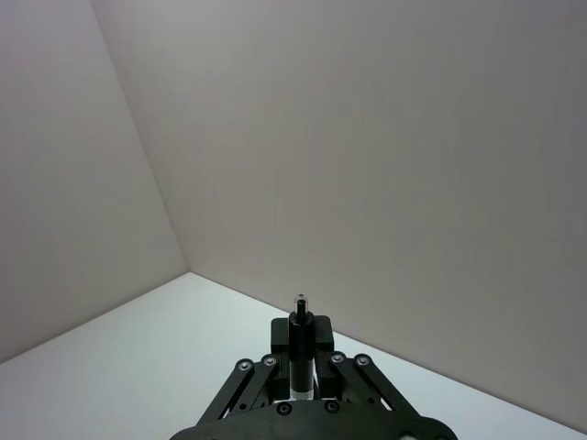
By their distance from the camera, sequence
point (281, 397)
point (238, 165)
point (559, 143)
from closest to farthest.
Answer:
point (281, 397) → point (559, 143) → point (238, 165)

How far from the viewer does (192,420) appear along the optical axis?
469mm

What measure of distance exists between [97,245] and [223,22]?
57.3 centimetres

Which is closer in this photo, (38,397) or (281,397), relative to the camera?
(281,397)

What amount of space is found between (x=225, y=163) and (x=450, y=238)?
39.2cm

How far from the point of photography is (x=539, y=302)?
1.024 feet

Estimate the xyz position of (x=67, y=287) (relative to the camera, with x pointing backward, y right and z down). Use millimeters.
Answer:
(-776, -485, 145)

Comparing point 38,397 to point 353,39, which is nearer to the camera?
point 353,39

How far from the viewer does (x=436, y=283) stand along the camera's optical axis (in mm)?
389

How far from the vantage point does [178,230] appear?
0.919m

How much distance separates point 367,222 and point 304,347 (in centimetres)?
29.7

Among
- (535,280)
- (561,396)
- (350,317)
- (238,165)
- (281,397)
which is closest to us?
(281,397)

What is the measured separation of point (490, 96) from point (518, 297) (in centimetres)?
18.0

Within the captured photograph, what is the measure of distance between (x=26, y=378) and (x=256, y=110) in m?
0.668

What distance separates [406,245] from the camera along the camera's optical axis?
39.9 centimetres

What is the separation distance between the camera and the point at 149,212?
869mm

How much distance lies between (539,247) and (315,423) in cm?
27.9

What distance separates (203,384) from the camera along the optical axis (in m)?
0.525

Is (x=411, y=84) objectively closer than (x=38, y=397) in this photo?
Yes

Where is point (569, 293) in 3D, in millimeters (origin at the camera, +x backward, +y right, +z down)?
(-291, 226, 60)

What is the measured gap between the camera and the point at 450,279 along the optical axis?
37.3cm

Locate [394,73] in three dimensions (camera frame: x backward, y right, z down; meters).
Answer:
(-0.328, 0.094, -0.134)

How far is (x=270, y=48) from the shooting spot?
43.1 cm
